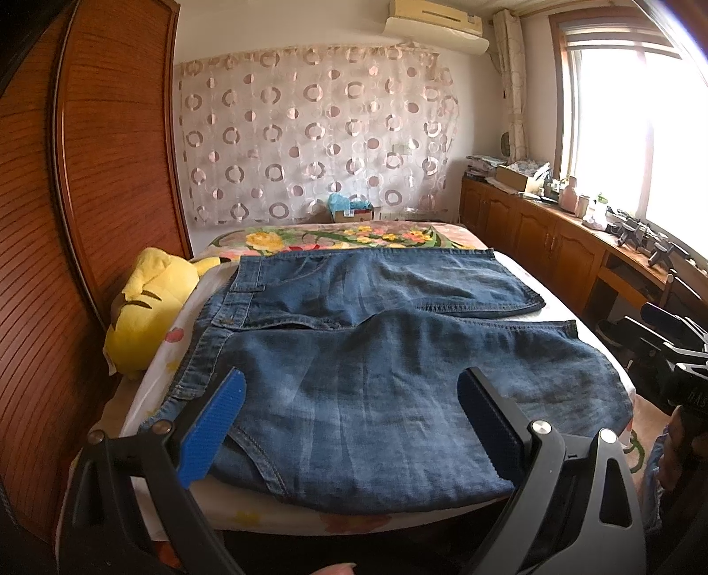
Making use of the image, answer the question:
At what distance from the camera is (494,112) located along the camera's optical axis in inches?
68.89

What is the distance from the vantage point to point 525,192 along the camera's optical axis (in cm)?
144.7

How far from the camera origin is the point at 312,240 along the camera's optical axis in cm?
132.1

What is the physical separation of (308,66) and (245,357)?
2.090 metres

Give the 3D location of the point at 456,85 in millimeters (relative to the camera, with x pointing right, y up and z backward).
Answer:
(857, 1697, -1615)

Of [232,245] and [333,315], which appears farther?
[232,245]

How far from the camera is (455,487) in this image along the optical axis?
0.502 ft

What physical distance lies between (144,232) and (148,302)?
1.586ft

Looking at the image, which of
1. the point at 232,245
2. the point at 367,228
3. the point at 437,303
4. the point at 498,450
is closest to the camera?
the point at 498,450

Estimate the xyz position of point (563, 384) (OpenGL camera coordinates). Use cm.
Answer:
(23.5, -10.1, -22.0)

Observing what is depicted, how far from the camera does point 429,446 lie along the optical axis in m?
0.195

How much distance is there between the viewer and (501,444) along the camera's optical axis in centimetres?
6.6

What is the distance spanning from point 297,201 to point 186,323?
5.991 feet

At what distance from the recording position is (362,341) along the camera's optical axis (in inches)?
11.17

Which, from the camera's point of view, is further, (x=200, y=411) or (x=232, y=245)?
(x=232, y=245)

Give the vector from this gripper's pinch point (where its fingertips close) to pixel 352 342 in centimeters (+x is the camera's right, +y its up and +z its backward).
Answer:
(0.1, -1.7, -15.6)

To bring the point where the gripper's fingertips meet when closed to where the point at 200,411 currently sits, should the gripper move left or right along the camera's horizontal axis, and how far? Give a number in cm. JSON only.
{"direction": "left", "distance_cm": 4.9}

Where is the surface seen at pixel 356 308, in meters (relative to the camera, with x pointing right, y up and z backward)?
(0.007, -0.021, -0.378)

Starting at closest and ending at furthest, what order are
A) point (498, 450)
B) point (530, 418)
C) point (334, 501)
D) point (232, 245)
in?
point (498, 450) < point (334, 501) < point (530, 418) < point (232, 245)

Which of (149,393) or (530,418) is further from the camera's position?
(149,393)

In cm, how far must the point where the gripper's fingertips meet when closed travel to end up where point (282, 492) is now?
11.6

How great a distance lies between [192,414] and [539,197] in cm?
201.1

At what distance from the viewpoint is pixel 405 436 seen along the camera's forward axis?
0.673ft

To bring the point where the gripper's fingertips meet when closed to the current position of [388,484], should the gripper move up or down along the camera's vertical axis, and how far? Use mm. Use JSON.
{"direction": "down", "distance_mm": 102}

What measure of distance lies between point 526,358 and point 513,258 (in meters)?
1.634

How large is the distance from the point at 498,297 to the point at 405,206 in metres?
1.860

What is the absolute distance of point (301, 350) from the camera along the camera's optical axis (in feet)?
0.922
